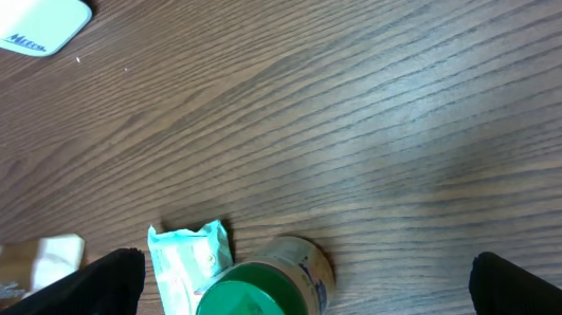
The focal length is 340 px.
Would the centre of the photo get closer to the teal packet near 192,259 if the teal packet near 192,259 were nudged slightly leftward?
No.

Judging sizes from this photo as if everything were the same distance away, would you underestimate or overestimate the size of the teal packet near 192,259 relative to the jar?
Underestimate.

